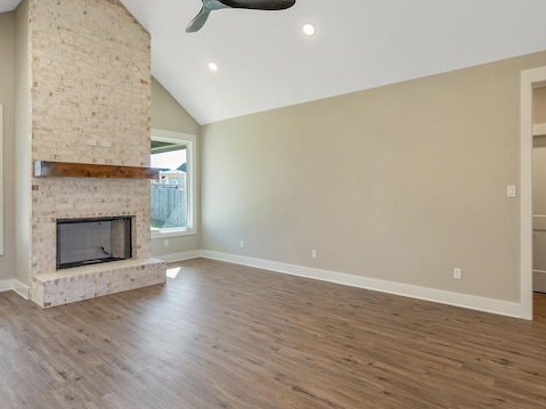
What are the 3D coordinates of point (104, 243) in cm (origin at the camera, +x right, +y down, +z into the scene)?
(-244, 56, 530)

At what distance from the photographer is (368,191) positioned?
4.72 metres

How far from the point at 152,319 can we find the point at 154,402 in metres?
1.54

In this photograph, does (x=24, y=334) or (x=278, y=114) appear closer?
(x=24, y=334)

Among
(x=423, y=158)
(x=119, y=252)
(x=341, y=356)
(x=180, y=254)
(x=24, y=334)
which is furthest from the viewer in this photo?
(x=180, y=254)

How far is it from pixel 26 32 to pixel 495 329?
6.05m

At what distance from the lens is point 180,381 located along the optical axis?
2.48 m

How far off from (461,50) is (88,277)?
4958mm

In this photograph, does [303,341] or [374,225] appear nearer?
[303,341]

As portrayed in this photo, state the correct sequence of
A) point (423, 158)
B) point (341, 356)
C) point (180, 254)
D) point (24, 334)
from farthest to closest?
point (180, 254) > point (423, 158) > point (24, 334) > point (341, 356)

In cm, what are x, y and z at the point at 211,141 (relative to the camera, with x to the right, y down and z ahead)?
(-118, -121, 697)

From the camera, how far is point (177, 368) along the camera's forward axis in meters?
2.66

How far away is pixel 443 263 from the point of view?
4.11 metres

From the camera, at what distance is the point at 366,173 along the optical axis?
4743mm

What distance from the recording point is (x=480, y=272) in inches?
151

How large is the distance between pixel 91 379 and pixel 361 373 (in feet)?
6.15

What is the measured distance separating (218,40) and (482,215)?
4.03m

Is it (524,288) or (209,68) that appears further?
(209,68)

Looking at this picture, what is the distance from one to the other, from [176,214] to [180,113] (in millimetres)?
1937

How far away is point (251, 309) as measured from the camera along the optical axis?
3986 millimetres

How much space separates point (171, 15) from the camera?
4.88 meters

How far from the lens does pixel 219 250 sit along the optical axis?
6854 millimetres

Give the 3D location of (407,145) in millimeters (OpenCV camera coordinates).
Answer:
(1654, -727, 4358)
